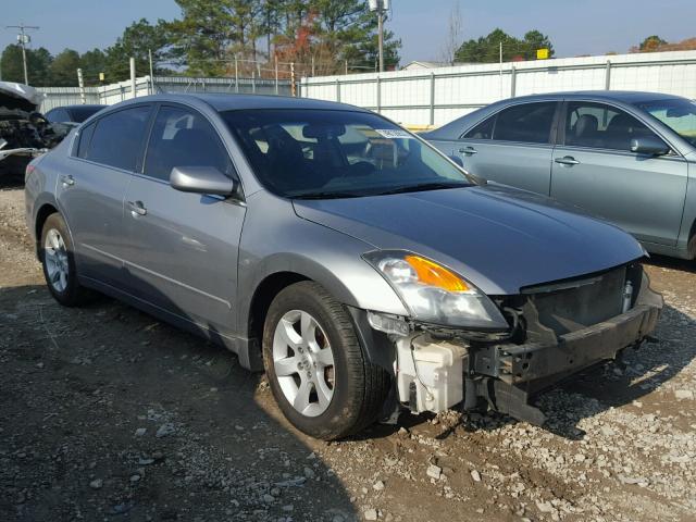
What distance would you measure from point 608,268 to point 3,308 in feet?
14.7

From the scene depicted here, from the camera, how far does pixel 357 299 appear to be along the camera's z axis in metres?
2.88

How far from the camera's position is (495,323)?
2.75 m

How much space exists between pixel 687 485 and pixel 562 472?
51cm

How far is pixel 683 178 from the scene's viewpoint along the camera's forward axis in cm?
568

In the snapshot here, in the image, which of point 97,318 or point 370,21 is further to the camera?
point 370,21

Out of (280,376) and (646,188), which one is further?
(646,188)

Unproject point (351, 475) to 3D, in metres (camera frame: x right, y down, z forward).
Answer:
(0.02, 0.93, 2.98)

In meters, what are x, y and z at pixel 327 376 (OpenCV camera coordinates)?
(-0.09, 0.53, 3.16)

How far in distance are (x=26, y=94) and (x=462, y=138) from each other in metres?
9.39

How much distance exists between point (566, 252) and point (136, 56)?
248 ft

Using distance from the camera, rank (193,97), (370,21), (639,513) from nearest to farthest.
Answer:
(639,513)
(193,97)
(370,21)

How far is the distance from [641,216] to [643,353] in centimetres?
203

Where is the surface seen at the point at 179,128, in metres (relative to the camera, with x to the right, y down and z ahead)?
(-1.02, -0.80, 4.17)

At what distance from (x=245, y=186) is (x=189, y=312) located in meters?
0.84

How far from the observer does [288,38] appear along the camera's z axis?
5219 cm

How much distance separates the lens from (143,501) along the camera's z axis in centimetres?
278

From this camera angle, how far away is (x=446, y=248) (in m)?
2.97

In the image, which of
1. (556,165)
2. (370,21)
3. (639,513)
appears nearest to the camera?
(639,513)

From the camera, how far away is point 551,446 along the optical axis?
10.6 feet

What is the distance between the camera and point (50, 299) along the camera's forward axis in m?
5.56

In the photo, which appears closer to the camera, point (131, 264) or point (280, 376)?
point (280, 376)

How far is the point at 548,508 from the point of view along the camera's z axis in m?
2.75
